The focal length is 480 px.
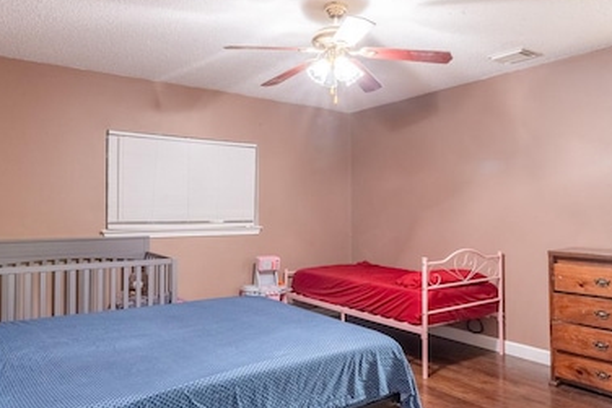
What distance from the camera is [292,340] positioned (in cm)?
231

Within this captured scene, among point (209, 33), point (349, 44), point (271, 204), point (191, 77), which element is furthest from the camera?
point (271, 204)

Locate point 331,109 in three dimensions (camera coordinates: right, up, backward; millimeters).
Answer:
(293, 1061, -5383)

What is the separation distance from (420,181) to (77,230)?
3.13m

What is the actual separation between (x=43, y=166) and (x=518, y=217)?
3834mm

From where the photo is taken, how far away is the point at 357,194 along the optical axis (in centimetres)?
549

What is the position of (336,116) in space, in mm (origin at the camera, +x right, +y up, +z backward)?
(352, 1001, -5451)

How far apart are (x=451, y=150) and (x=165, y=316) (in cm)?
292

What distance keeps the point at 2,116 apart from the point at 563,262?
13.7 feet

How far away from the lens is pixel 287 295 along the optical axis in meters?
4.81

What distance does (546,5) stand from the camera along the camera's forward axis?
2650mm

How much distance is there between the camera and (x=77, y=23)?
302 centimetres

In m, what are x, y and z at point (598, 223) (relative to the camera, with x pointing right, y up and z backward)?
(2.12, -0.14, -3.40)

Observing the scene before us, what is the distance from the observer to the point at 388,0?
2.60 metres

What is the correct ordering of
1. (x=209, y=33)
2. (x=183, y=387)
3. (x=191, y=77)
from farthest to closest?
(x=191, y=77), (x=209, y=33), (x=183, y=387)

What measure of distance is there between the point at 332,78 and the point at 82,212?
2456mm

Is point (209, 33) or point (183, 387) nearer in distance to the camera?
point (183, 387)

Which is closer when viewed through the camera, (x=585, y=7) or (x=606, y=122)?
(x=585, y=7)

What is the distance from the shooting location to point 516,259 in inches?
154

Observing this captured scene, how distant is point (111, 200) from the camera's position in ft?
13.5

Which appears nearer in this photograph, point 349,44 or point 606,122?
point 349,44

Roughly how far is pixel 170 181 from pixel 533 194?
311 cm

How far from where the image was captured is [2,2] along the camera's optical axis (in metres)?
2.74
